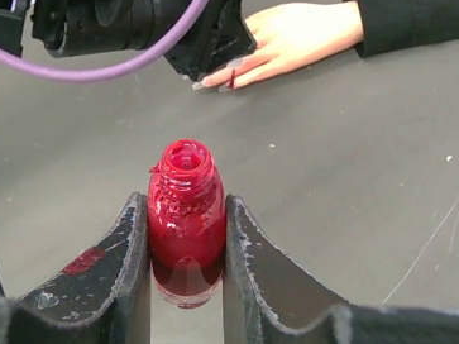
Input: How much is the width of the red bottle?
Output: 1.9 centimetres, roughly.
